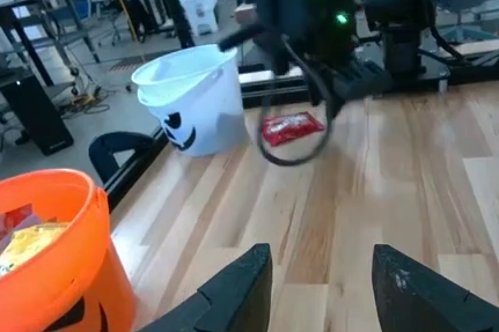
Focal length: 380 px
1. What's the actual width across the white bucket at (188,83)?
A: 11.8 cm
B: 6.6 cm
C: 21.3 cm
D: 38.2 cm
A
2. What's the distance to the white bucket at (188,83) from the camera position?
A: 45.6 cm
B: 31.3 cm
A
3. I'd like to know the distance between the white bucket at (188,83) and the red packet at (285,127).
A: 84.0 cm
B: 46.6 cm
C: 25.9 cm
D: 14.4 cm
D
